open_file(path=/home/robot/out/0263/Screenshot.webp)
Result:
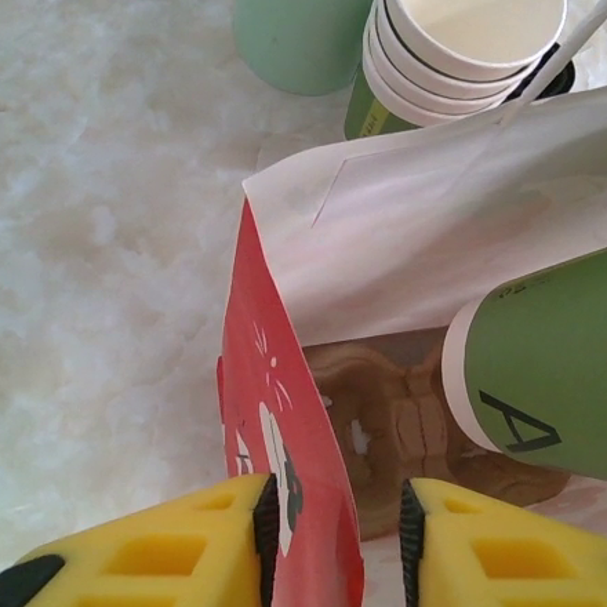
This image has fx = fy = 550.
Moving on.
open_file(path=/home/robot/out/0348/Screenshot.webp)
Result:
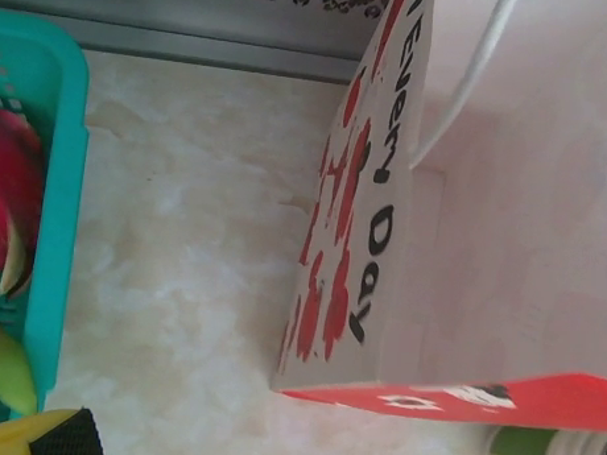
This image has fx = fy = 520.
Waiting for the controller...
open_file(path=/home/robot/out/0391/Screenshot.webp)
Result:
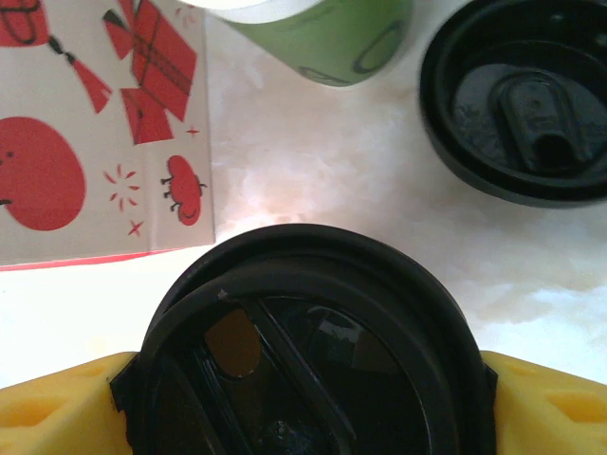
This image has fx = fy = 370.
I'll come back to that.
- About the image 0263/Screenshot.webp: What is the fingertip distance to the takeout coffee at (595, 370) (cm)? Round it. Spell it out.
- eight centimetres
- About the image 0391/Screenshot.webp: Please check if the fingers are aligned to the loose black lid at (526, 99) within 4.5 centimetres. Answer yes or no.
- no
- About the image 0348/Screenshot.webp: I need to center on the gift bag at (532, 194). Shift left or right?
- right
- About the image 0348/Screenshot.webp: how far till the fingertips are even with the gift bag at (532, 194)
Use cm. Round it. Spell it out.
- twenty-two centimetres
